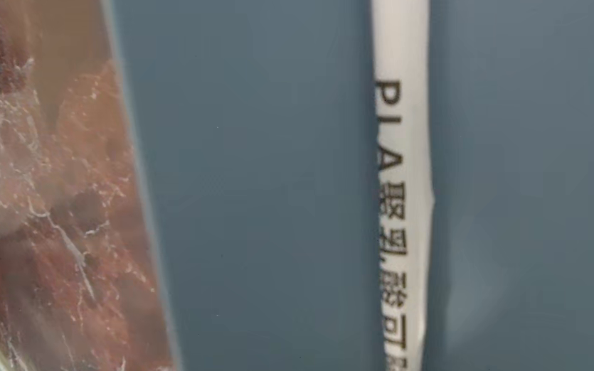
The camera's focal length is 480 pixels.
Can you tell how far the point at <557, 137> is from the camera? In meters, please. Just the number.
0.06
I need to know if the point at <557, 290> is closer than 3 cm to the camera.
Nope
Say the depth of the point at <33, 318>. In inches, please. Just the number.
10
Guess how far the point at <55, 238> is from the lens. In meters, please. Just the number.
0.21
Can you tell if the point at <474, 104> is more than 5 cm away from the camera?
Yep
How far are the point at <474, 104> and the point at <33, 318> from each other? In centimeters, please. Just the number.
25
